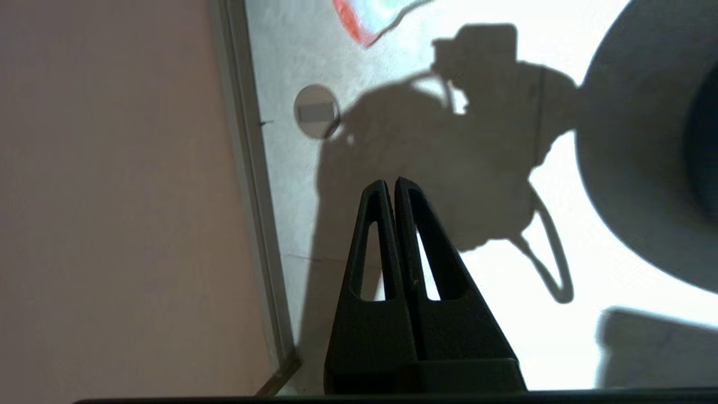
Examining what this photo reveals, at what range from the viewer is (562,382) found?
40.2cm

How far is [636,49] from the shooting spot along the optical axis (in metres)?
0.270

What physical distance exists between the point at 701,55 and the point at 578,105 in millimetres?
77

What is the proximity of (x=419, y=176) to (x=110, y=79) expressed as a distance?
289 millimetres

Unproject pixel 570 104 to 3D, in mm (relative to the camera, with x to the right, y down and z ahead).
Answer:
(175, -85, 302)

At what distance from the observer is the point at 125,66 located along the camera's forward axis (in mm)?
315

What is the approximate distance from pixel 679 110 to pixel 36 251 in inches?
19.11

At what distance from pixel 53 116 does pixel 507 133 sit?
0.364 metres

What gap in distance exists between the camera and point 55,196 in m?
0.274

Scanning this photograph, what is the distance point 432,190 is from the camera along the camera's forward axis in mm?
379

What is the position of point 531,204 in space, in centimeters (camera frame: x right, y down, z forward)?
(16.2, -0.3, 34.5)

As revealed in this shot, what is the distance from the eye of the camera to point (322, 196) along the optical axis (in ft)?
1.451

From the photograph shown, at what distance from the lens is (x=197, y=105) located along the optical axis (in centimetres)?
38.3

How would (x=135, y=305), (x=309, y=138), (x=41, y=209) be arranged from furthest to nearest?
(x=309, y=138) > (x=135, y=305) > (x=41, y=209)

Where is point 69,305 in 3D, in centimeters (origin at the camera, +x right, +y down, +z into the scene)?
(-22.6, 7.7, 28.6)

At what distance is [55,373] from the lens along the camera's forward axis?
0.280 m

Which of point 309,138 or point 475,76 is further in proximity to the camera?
point 309,138

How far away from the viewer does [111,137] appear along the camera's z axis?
0.308 metres

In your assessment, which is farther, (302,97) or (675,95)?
(302,97)

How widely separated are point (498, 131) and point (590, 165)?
0.081 metres

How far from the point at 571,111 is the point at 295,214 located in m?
0.319

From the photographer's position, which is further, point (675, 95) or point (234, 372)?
point (234, 372)

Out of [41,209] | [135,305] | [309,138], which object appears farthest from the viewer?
[309,138]
